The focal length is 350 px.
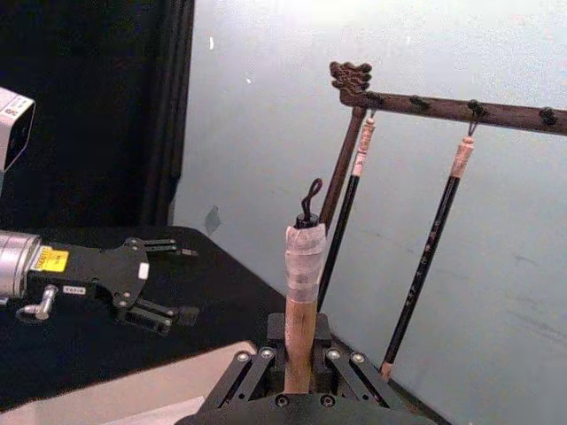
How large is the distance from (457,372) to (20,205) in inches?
35.73

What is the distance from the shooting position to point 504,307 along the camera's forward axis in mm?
380

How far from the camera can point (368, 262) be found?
0.513m

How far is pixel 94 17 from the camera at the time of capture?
2.555 feet

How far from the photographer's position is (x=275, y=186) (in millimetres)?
665

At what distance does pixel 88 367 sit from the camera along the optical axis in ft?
1.266

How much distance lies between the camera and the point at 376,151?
501mm

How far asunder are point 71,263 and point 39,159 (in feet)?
2.002

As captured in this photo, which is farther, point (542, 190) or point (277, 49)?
point (277, 49)

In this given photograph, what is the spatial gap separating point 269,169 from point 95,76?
49.2 centimetres

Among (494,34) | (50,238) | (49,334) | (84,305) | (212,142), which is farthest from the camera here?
(212,142)

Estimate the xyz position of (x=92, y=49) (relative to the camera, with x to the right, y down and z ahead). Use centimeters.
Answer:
(-43.2, -37.5, 79.1)

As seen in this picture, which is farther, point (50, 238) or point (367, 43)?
point (50, 238)

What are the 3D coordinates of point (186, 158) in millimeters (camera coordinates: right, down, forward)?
(-254, -147, 932)

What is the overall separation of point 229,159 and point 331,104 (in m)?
0.299

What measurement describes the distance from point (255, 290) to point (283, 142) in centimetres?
27.7

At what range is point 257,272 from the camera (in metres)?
0.707

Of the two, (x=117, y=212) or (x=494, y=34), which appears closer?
(x=494, y=34)

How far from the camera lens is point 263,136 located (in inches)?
27.17

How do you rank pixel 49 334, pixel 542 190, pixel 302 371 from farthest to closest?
1. pixel 49 334
2. pixel 542 190
3. pixel 302 371

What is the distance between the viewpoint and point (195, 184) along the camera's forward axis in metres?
0.897

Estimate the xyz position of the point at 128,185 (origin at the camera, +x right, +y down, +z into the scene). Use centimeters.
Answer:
(-40.3, -7.2, 91.8)

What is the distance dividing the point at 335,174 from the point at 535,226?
220 mm
